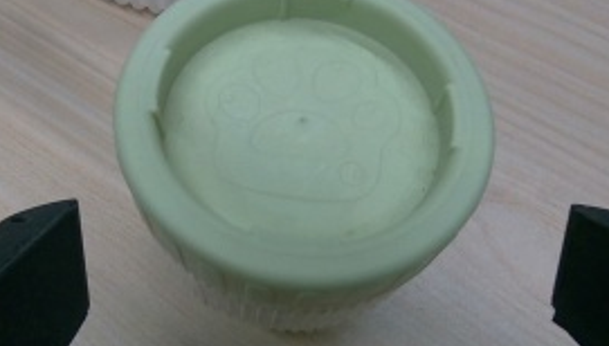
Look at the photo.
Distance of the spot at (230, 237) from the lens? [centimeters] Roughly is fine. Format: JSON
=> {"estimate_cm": 9}
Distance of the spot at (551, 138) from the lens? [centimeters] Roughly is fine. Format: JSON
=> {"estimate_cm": 20}
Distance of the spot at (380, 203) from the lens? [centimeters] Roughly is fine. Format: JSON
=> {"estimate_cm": 10}
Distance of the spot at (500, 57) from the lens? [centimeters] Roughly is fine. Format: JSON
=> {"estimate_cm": 22}
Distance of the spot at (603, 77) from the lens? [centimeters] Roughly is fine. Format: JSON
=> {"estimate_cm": 22}
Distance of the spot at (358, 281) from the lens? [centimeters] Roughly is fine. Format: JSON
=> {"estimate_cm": 9}
